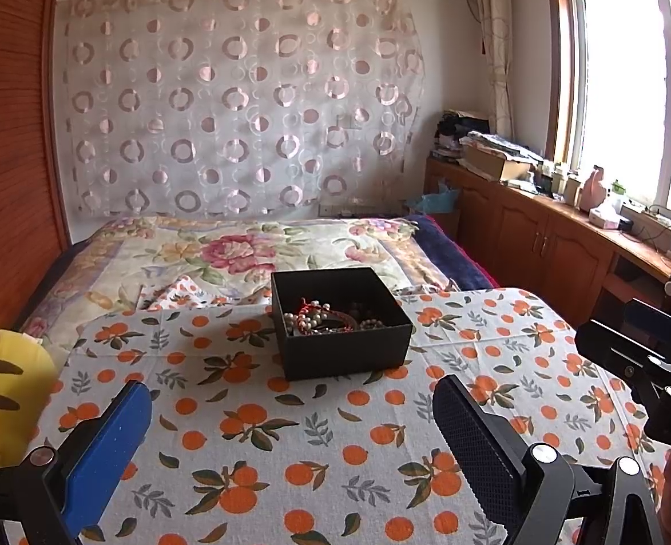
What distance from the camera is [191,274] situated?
1.054 meters

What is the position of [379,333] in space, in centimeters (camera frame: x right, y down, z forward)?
(4.3, 5.7, 33.2)

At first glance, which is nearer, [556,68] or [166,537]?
[166,537]

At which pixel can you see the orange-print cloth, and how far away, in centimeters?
[294, 465], 24.9 centimeters

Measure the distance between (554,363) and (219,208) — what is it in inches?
81.28

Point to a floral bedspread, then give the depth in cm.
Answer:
(248, 251), 121.9 cm

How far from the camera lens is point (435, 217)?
6.577 feet

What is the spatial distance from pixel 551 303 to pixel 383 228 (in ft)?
2.838

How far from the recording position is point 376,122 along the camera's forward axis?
210.5cm

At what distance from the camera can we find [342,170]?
2.206m

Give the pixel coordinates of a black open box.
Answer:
(342,328)

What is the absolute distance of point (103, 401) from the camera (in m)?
0.270

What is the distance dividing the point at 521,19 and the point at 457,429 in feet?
8.396

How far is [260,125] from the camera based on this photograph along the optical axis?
6.408 feet

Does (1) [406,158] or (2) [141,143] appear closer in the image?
(2) [141,143]

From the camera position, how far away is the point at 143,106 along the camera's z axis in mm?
1686

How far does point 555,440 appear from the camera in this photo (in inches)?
10.78

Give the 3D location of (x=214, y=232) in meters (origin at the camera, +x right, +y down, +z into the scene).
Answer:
(-0.479, -0.163, 1.344)

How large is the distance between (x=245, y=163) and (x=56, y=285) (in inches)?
57.07

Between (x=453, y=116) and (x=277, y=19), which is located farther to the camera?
(x=453, y=116)
